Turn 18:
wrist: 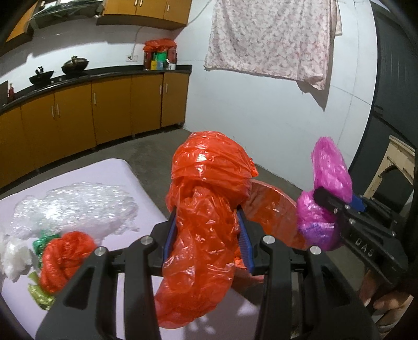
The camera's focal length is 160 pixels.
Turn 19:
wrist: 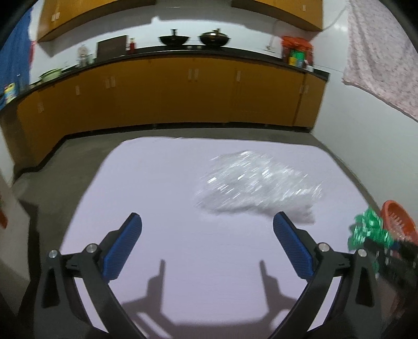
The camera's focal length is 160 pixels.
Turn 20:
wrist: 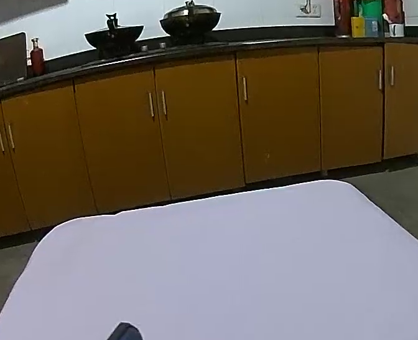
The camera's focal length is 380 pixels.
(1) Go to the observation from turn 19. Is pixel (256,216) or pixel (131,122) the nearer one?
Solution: pixel (256,216)
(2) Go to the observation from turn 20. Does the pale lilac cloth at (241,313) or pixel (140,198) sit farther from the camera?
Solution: pixel (140,198)
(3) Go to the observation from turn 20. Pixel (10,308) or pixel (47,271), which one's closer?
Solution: pixel (10,308)
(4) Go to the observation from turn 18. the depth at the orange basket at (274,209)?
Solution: 38.9 centimeters
